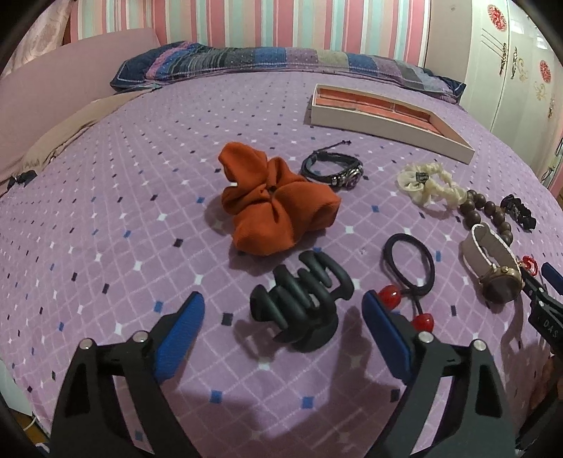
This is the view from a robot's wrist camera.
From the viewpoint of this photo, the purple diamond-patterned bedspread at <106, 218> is 16.9 centimetres away.
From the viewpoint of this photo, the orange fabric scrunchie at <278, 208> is 13.3 centimetres away.
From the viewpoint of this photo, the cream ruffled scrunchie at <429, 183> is 17.8 centimetres away.
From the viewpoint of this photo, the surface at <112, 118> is 49.9 centimetres away.
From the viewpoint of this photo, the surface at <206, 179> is 21.0 centimetres away.
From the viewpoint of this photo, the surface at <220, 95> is 51.0 centimetres away.
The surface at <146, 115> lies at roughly 44.7 centimetres from the camera.
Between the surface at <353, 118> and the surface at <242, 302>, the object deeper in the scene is the surface at <353, 118>.
